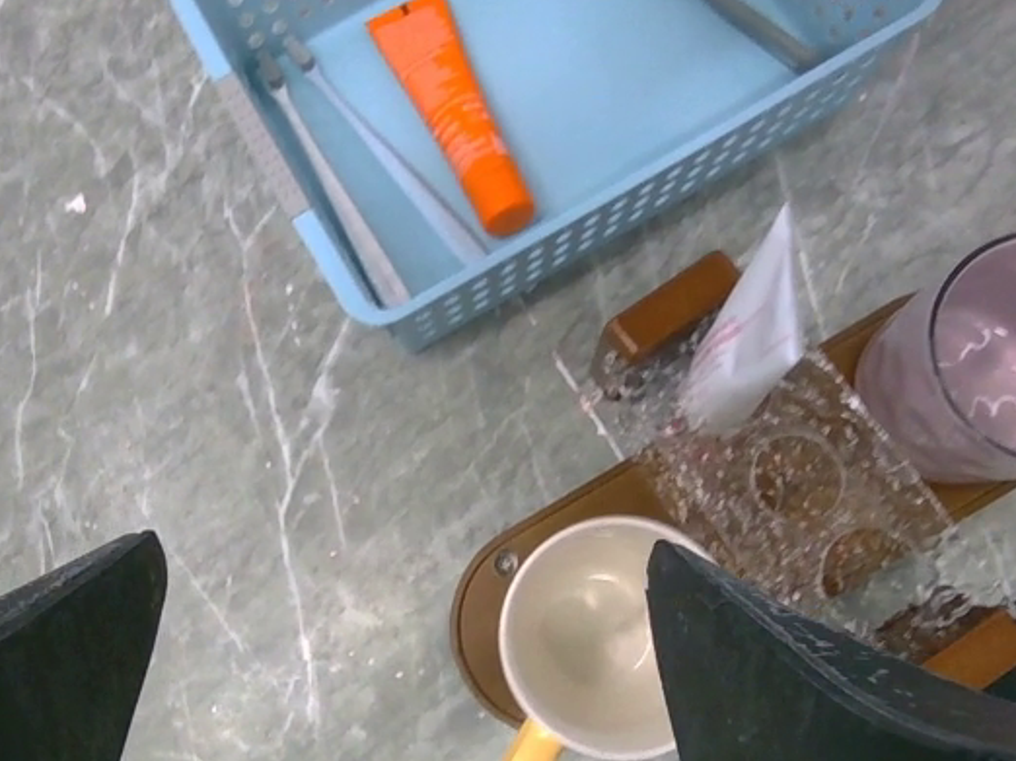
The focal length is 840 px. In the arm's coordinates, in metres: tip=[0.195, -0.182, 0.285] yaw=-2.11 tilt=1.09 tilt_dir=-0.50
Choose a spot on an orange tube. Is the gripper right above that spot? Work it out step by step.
Orange tube: at (413, 30)
Spot straight below the gripper: (457, 604)
Error right in the picture: about -0.027 m
Error up in the picture: about 0.306 m
Picture right, in the arm's axes = (cos(yaw), sin(yaw)) = (cos(-2.11), sin(-2.11)) = (-0.513, -0.858)
Picture up, in the arm's axes = (-sin(yaw), cos(yaw)) = (0.858, -0.513)
Move = error right * picture right + error up * picture up = -0.027 * (-0.513, -0.858) + 0.306 * (0.858, -0.513) = (0.276, -0.134) m
New position = tip + move = (0.195, -0.182) + (0.276, -0.134) = (0.471, -0.316) m
Distance to move = sqrt(0.276^2 + (-0.134)^2) = 0.307 m
Lined up (within 0.02 m)? 0.307 >= 0.02, so no
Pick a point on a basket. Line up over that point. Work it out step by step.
Basket: at (637, 98)
Spot straight below the gripper: (457, 604)
Error right in the picture: about 0.093 m
Error up in the picture: about 0.268 m
Picture right, in the arm's axes = (cos(yaw), sin(yaw)) = (cos(-2.11), sin(-2.11)) = (-0.513, -0.858)
Picture up, in the arm's axes = (-sin(yaw), cos(yaw)) = (0.858, -0.513)
Move = error right * picture right + error up * picture up = 0.093 * (-0.513, -0.858) + 0.268 * (0.858, -0.513) = (0.182, -0.217) m
New position = tip + move = (0.195, -0.182) + (0.182, -0.217) = (0.377, -0.399) m
Distance to move = sqrt(0.182^2 + (-0.217)^2) = 0.283 m
Already lined up (within 0.02 m)? 0.283 >= 0.02, so no
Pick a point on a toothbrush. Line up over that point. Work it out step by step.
Toothbrush: at (442, 218)
Spot straight below the gripper: (457, 604)
Error right in the picture: about -0.011 m
Error up in the picture: about 0.199 m
Picture right, in the arm's axes = (cos(yaw), sin(yaw)) = (cos(-2.11), sin(-2.11)) = (-0.513, -0.858)
Picture up, in the arm's axes = (-sin(yaw), cos(yaw)) = (0.858, -0.513)
Move = error right * picture right + error up * picture up = -0.011 * (-0.513, -0.858) + 0.199 * (0.858, -0.513) = (0.176, -0.093) m
New position = tip + move = (0.195, -0.182) + (0.176, -0.093) = (0.371, -0.275) m
Distance to move = sqrt(0.176^2 + (-0.093)^2) = 0.199 m
Already lined up (within 0.02 m)? 0.199 >= 0.02, so no
